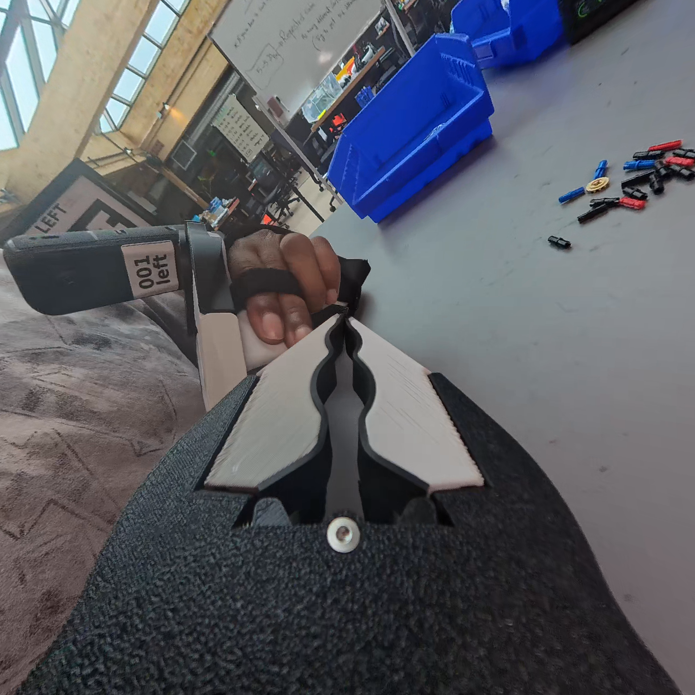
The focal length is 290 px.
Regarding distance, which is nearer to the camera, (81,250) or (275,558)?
(275,558)

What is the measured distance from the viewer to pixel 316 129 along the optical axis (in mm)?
2433

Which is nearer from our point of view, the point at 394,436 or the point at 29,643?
the point at 394,436

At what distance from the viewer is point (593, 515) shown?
0.121 m

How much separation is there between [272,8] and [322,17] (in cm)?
29.1

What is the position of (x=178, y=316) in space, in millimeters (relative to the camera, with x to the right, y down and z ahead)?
(-202, -37, 348)

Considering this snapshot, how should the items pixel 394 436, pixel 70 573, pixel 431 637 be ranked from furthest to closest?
pixel 70 573 → pixel 394 436 → pixel 431 637

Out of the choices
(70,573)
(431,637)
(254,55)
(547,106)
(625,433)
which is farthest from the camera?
(254,55)

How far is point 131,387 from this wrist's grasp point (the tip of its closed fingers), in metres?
0.193

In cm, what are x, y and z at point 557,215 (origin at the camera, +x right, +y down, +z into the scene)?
(16.3, -10.2, 22.6)

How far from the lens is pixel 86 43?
148.21 inches

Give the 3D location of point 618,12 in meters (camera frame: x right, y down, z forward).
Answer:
(0.308, -0.380, 0.331)

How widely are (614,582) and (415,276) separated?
0.263m

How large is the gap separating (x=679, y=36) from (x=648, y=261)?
25.6 cm

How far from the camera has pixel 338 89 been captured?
240.0cm

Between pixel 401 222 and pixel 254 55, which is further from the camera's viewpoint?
pixel 254 55

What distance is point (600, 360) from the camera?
0.152 meters

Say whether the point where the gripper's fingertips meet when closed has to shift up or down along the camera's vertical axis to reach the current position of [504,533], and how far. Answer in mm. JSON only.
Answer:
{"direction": "down", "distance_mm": 50}

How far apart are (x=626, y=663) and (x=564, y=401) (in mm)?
134

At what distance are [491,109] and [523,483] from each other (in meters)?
0.435

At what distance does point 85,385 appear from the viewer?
0.688 feet

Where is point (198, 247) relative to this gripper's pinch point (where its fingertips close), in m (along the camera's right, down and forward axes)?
(-0.078, -0.038, 0.000)

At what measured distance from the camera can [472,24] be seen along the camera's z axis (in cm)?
51.8

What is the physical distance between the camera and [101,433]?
0.639 ft

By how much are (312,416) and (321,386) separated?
20 mm

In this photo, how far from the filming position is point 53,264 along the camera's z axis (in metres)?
0.164

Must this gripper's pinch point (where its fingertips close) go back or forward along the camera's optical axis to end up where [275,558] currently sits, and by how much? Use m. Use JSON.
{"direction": "back", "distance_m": 0.104}
